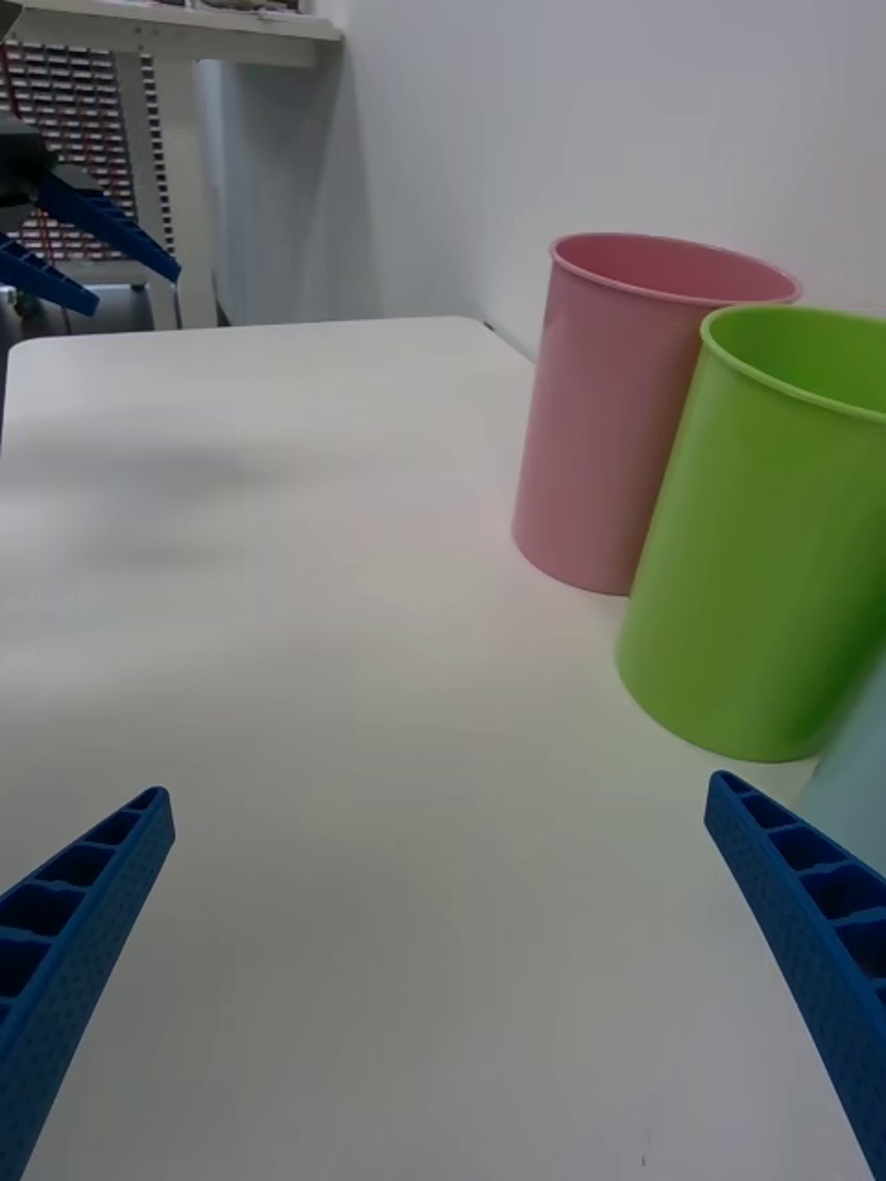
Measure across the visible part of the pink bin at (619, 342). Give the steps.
True size ≈ 25.5 cm
Opposite edges: (518, 543), (692, 243)
Size in pixels = sqrt((692 - 518)^2 + (543 - 243)^2) = 347 px
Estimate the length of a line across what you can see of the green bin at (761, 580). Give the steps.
True size ≈ 26.3 cm
Opposite edges: (722, 754), (836, 312)
Size in pixels = sqrt((836 - 722)^2 + (754 - 312)^2) = 456 px
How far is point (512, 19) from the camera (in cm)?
83.7
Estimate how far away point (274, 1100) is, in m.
0.28
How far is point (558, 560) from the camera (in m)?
0.55
